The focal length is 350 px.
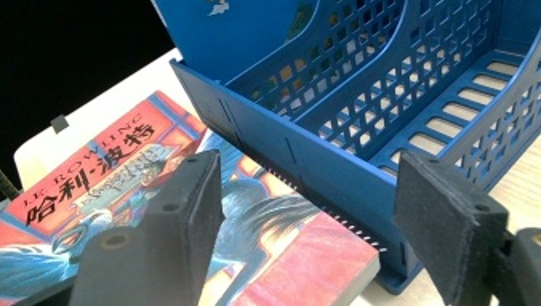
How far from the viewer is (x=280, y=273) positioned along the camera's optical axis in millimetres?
169

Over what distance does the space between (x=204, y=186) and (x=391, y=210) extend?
11.9 cm

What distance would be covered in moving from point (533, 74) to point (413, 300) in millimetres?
149

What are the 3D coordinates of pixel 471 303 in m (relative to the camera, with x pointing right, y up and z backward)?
(0.043, -0.032, -0.073)

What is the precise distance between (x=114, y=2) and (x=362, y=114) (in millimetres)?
1085

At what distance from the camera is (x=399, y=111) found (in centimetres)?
28.8

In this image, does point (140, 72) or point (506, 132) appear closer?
point (506, 132)

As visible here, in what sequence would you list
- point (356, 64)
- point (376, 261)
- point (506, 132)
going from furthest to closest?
point (356, 64) → point (506, 132) → point (376, 261)

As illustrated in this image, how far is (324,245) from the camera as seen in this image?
0.170 m

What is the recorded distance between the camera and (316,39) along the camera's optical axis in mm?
309

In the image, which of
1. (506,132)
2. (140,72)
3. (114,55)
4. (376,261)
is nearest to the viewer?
(376,261)

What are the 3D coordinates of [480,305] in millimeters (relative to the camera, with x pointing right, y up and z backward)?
(45, -33, -73)

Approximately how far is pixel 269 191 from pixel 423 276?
4.40 inches

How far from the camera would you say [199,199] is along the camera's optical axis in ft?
0.258

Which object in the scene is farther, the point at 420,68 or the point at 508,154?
the point at 420,68

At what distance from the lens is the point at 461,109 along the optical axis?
30.2 cm

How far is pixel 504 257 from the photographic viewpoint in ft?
0.216

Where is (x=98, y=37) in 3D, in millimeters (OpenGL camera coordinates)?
(-543, 365, -1105)

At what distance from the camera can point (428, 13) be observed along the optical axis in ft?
0.818

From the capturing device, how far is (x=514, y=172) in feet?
0.810

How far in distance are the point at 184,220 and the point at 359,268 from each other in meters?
0.112

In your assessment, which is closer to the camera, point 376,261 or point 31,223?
point 376,261

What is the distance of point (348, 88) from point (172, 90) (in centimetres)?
31.8
